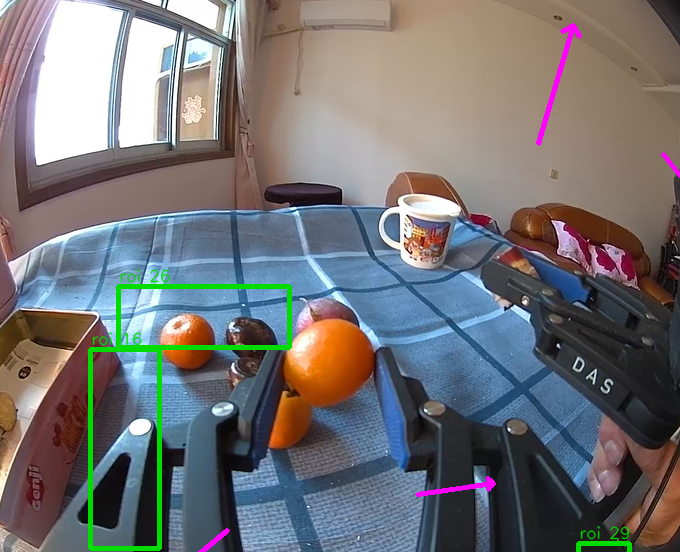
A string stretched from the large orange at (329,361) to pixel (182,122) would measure 214cm.
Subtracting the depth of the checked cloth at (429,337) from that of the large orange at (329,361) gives -16cm.
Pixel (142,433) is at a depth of 6cm.
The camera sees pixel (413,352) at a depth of 24cm.
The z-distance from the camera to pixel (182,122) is 156cm.
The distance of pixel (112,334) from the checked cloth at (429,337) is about 32cm.
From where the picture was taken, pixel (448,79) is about 187cm away.
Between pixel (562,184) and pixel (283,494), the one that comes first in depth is pixel (283,494).
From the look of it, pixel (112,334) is 21cm from the camera.
